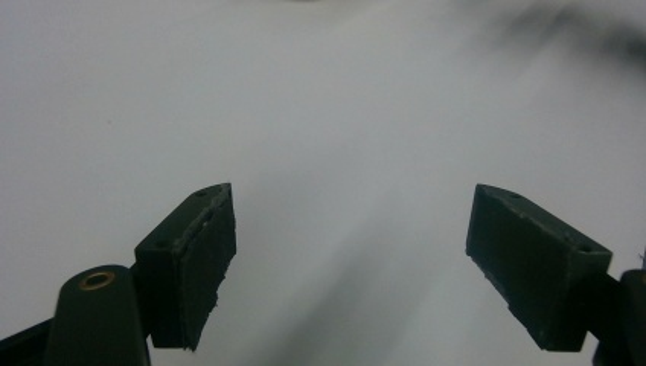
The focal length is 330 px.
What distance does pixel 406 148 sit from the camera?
0.732 feet

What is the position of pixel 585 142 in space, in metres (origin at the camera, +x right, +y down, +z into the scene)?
(0.198, -0.031, 0.247)

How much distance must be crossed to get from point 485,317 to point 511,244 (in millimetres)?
104

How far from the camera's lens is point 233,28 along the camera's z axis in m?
0.278

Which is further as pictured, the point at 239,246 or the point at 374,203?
the point at 374,203

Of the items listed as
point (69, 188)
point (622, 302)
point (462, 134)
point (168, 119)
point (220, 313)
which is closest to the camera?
point (622, 302)

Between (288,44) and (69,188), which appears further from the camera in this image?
(288,44)

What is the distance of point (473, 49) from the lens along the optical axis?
29.8 cm

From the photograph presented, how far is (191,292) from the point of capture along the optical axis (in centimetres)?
7.0

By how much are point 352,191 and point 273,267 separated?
6.5cm

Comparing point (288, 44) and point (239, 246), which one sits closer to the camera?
point (239, 246)

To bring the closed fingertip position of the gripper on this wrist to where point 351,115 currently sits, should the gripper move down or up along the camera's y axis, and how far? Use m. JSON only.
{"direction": "up", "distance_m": 0.056}

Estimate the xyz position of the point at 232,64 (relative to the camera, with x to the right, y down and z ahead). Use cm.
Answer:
(-6.9, -9.0, 25.2)

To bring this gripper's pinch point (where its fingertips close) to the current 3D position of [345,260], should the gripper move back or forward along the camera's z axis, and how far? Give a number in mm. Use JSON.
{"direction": "forward", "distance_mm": 61}

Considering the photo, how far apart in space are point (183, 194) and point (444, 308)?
0.152 m

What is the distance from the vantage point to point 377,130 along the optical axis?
230 millimetres

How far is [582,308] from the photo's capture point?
6.8 centimetres

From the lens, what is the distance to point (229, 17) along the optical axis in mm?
285

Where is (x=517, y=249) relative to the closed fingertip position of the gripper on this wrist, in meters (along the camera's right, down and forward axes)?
(0.038, 0.009, -0.033)

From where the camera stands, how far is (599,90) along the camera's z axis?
285 millimetres

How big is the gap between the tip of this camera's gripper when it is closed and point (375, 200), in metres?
0.087

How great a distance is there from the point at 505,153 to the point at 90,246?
0.258 meters

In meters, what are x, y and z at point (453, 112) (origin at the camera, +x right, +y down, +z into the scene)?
(0.098, -0.054, 0.249)

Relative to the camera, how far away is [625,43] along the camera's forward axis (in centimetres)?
33.5

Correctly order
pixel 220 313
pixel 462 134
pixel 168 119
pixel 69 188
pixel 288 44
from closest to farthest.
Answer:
pixel 220 313 → pixel 69 188 → pixel 168 119 → pixel 462 134 → pixel 288 44

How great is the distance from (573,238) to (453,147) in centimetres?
16.8

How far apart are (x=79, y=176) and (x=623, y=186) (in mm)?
346
